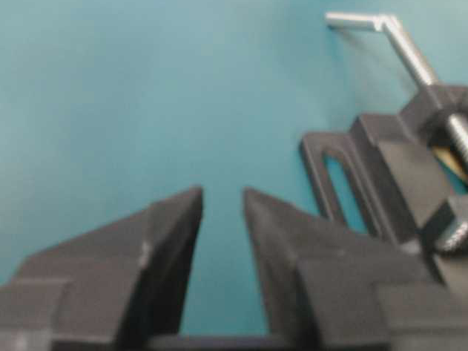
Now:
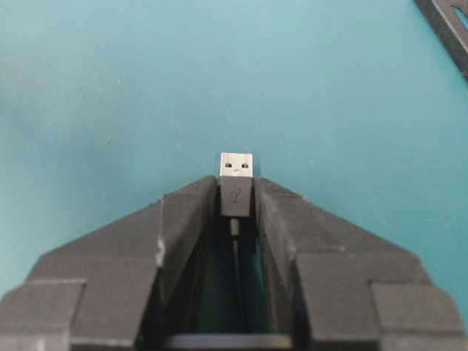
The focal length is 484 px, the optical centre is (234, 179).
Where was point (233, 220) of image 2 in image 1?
out of view
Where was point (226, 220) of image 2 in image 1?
out of view
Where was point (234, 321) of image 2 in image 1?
out of view
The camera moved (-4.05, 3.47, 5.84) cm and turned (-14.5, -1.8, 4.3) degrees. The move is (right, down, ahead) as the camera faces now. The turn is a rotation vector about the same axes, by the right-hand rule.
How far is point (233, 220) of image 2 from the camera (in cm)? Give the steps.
In image 1: out of view, so can't triangulate
Depth by eye ≈ 15.8 cm
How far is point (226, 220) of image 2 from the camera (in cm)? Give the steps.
In image 1: out of view, so can't triangulate
Depth by eye ≈ 16.0 cm
